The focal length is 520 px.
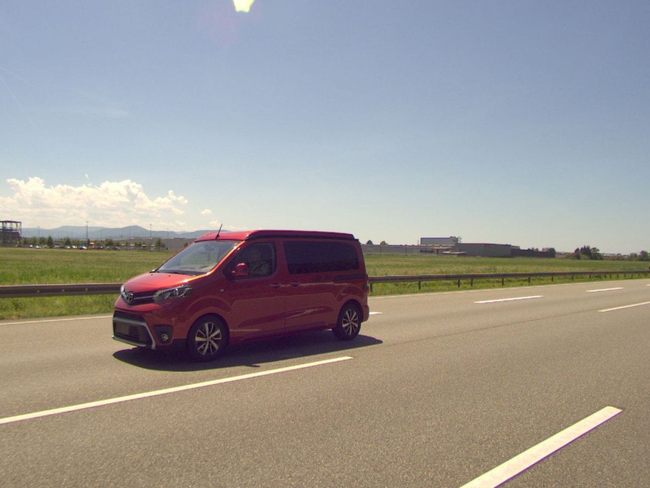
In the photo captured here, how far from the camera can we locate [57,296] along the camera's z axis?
15.5 m

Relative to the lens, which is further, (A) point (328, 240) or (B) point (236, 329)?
(A) point (328, 240)

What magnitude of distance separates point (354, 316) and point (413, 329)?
1.92 meters

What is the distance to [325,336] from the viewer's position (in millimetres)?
9858

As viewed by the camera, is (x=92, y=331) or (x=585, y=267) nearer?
(x=92, y=331)

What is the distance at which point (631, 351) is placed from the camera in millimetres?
9111

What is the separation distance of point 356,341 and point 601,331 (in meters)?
5.46

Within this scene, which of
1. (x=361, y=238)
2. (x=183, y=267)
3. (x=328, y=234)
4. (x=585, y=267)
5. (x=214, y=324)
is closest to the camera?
(x=214, y=324)

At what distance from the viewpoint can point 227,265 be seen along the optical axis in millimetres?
8011

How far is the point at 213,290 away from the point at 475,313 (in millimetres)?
9066

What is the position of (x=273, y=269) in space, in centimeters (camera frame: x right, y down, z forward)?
(-87, 41, 856)

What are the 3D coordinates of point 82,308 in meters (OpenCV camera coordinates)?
(-6.83, 1.74, 13.77)

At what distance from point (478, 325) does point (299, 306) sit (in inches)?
197

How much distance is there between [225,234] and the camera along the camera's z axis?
926 centimetres

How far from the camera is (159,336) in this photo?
7.63m

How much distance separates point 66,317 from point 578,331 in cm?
1163

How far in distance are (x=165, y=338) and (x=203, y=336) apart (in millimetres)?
634

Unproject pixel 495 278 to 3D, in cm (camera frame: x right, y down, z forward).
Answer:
(1121, 224, 3633)

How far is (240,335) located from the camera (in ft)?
25.6

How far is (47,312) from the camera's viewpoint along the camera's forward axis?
12.8 metres

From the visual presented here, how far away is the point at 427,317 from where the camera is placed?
13.6 meters

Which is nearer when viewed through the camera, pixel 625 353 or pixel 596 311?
pixel 625 353

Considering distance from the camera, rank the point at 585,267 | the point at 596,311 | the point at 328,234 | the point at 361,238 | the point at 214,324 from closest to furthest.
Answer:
the point at 214,324
the point at 328,234
the point at 361,238
the point at 596,311
the point at 585,267
